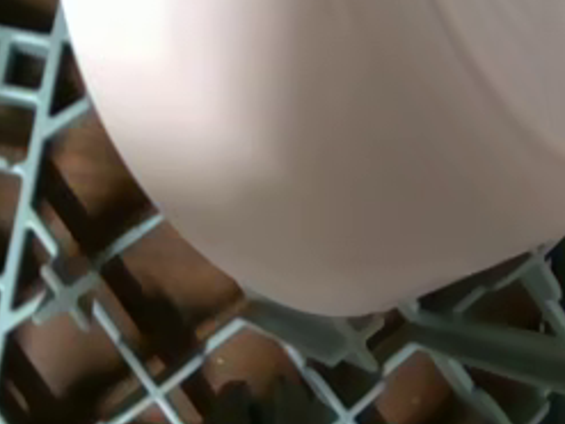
The camera's distance to point column 126, row 415 comes out to 21 centimetres.
Judging by eye, point column 527, row 409 is 23 centimetres from the camera.
The distance between the lens and point column 200, row 409 is 22 centimetres.
The distance from the camera to point column 99, row 418 is 21 centimetres.
The straight-line distance between point column 99, row 418 and point column 223, row 322 is 4 centimetres.
Seen from the camera, point column 165, row 335 lies at a depth of 21 centimetres.
The z-distance from the camera to point column 223, row 322 is 22 centimetres.
